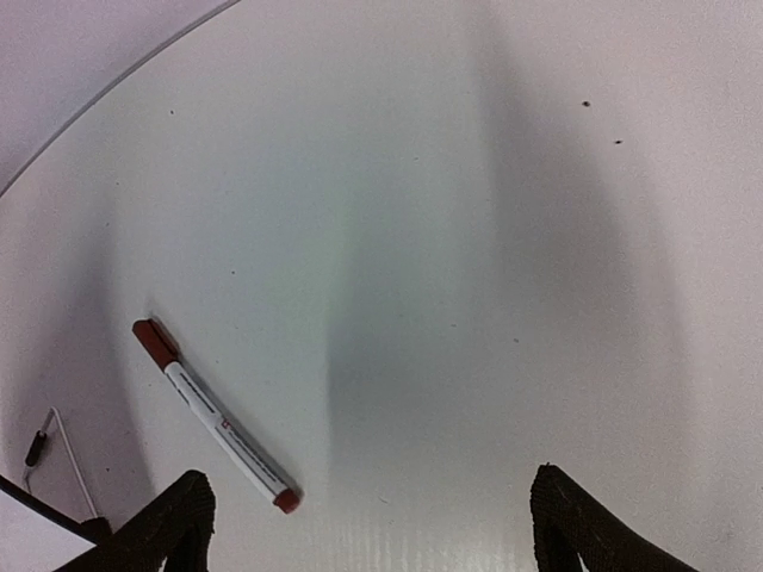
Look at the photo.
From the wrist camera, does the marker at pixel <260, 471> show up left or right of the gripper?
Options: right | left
left

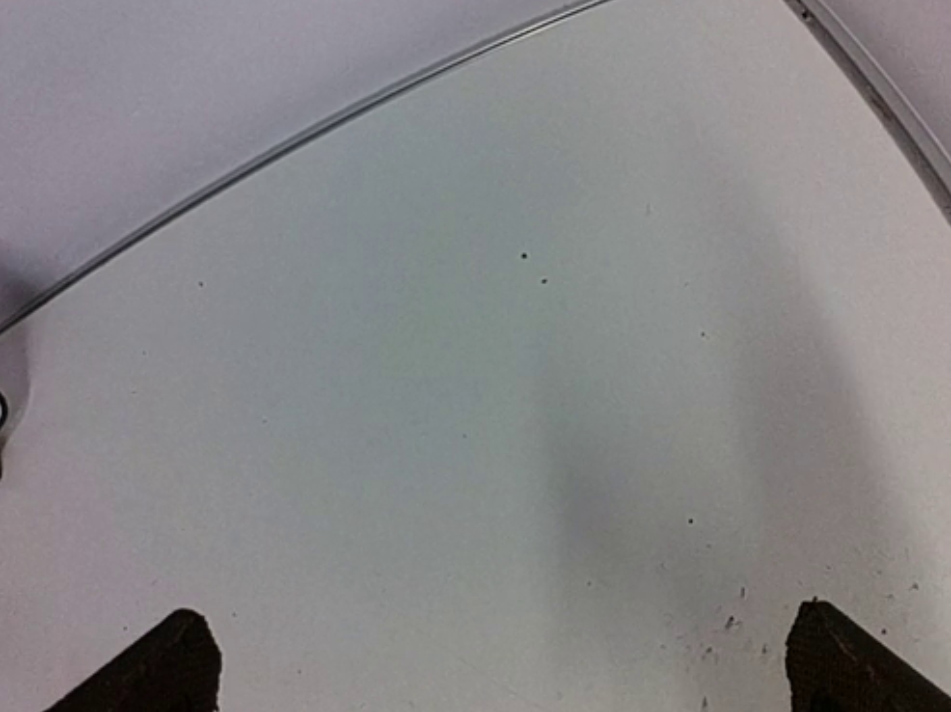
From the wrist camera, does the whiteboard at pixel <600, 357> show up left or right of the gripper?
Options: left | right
right

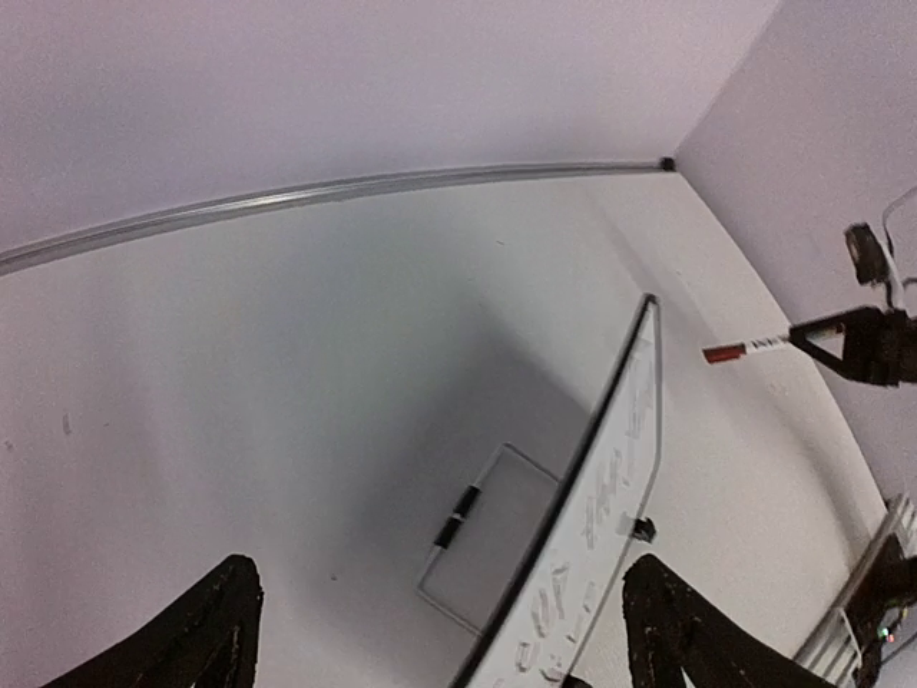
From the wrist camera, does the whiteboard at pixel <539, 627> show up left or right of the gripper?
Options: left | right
right

